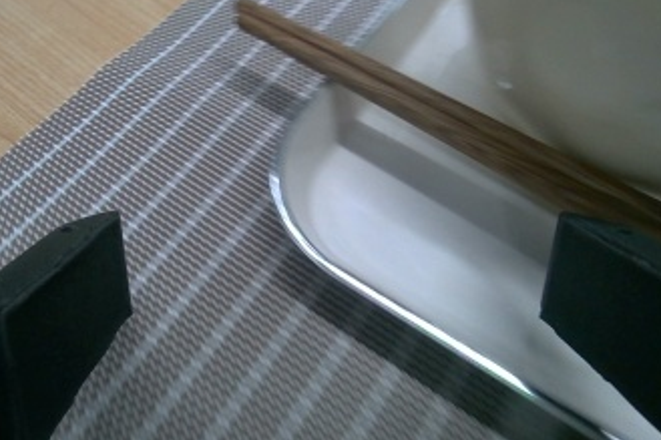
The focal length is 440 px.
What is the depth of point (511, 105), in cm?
11.0
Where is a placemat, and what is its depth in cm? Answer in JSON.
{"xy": [256, 358], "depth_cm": 10.3}
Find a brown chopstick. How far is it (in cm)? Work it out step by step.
Location: (569, 183)
Opposite edges: (469, 155), (487, 117)
Size in pixels = √((487 − 469)² + (155 − 117)²) = 42 px
True size ≈ 1.0 cm
Depth = focal length × true size ÷ size in pixels = 440 × 1.0 ÷ 42 = 10.5 cm
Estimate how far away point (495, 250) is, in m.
0.112
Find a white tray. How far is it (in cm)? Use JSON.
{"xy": [426, 234], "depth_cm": 11.5}
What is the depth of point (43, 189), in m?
0.128
